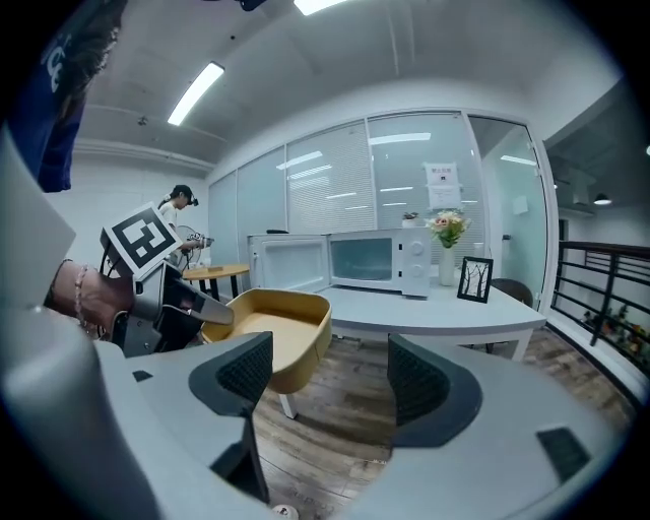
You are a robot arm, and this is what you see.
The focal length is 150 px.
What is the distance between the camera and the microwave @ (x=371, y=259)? From where the picture was taken, the microwave @ (x=371, y=259) is about 627 mm away.
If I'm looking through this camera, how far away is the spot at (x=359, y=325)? From where the picture was taken, the spot at (x=359, y=325) is about 399 mm away.
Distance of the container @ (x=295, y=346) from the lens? The container @ (x=295, y=346) appears at a camera distance of 164 mm.
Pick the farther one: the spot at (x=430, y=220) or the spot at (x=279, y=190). Seen from the camera, of the spot at (x=430, y=220) and the spot at (x=279, y=190) the further one is the spot at (x=279, y=190).
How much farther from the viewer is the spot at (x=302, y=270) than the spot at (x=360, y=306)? The camera's distance to the spot at (x=302, y=270) is greater than its distance to the spot at (x=360, y=306) by 112 mm.
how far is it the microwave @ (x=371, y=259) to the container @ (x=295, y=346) The distance of the microwave @ (x=371, y=259) from the container @ (x=295, y=346) is about 525 mm.
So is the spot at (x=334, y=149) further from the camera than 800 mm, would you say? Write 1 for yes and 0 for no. 1
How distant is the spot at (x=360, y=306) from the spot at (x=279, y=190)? In the real scene, the spot at (x=279, y=190) and the spot at (x=360, y=306) are separated by 1912 mm, point to point.
